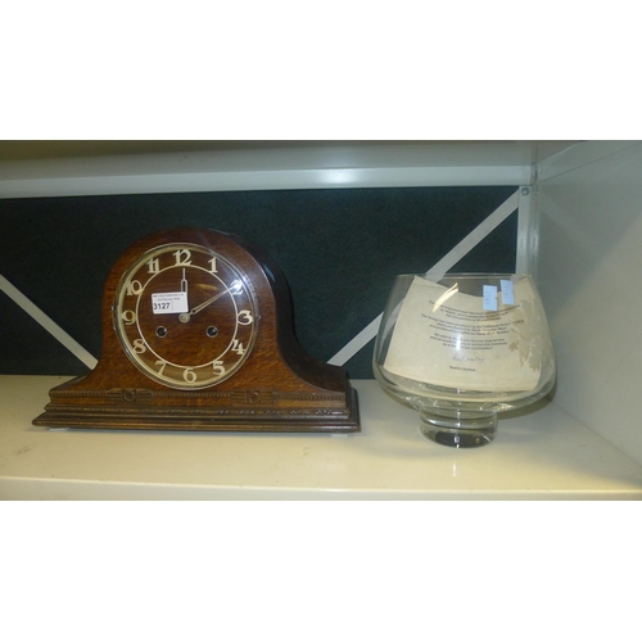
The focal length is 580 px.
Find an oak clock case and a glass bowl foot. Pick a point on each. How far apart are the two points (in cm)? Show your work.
Oak clock case: at (200, 348), depth ≈ 74.9 cm
Glass bowl foot: at (459, 428), depth ≈ 72.4 cm
Gap across the image ≈ 34.5 cm
Depth gap = 74.9 − 72.4 = 2.5 cm
Distance = √(gap across the image² + depth gap²) = √(34.5² + 2.5²) = 34.6 cm
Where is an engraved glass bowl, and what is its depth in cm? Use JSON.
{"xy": [464, 351], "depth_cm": 70.2}
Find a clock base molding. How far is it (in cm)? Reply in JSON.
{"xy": [203, 411], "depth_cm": 75.0}
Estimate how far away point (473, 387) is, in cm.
69.4
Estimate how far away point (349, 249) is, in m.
0.961
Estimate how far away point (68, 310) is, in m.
1.021
